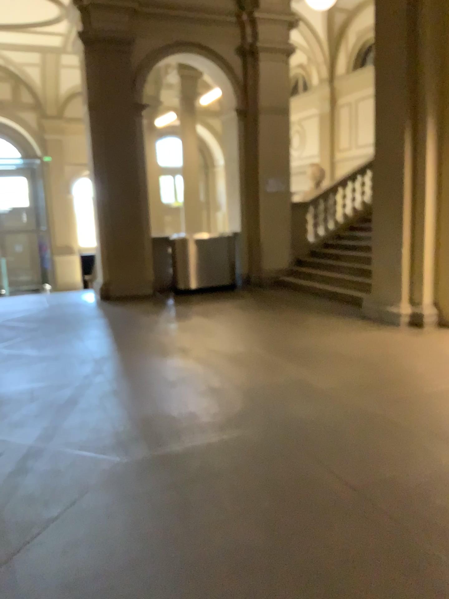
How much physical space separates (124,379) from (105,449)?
1290 millimetres

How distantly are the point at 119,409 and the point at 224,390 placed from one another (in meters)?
0.85

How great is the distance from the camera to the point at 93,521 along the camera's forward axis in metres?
2.43

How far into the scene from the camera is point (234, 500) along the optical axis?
2559mm

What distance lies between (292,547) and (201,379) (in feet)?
7.44

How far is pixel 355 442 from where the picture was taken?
10.3ft

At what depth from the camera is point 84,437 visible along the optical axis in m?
3.33

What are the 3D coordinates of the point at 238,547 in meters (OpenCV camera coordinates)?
(0.06, 1.08, 2.21)

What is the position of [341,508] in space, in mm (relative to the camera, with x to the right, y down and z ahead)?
(560, 1013, 2467)

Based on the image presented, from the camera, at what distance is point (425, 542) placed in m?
2.21

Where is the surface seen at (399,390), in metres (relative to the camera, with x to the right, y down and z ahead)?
(1.34, 0.72, 3.94)

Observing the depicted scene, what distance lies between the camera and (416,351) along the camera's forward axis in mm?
4910

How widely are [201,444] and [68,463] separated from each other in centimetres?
80

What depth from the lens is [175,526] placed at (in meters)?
2.37

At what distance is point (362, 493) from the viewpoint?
8.45 feet

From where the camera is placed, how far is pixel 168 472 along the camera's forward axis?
112 inches
